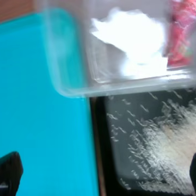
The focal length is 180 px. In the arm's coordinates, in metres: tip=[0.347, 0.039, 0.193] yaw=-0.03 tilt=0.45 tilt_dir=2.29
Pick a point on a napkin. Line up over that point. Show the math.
Napkin: at (131, 35)
Spot straight below the gripper: (144, 107)
Error right in the image ≈ -0.020 m
Error up in the image ≈ 0.108 m
Image right, in the arm's axes = (cos(yaw), sin(yaw)) = (cos(-0.03), sin(-0.03)) = (1.000, -0.030)
Image up, in the arm's axes = (-sin(yaw), cos(yaw)) = (0.030, 1.000)
Move = error right × image right + error up × image up = -0.020 × (1.000, -0.030) + 0.108 × (0.030, 1.000) = (-0.017, 0.109) m
Goal = tip + move = (0.347, 0.039) + (-0.017, 0.109) = (0.330, 0.148) m
Distance to move = √((-0.017)² + 0.109²) = 0.110 m
Lined up before the move (within 0.02 m)? 0.110 ≥ 0.02, so no
